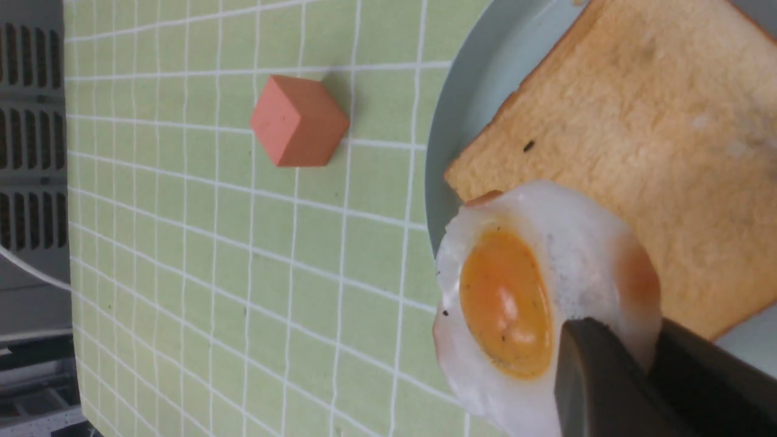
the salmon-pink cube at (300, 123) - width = 5.0 centimeters
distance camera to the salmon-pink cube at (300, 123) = 29.1 centimeters
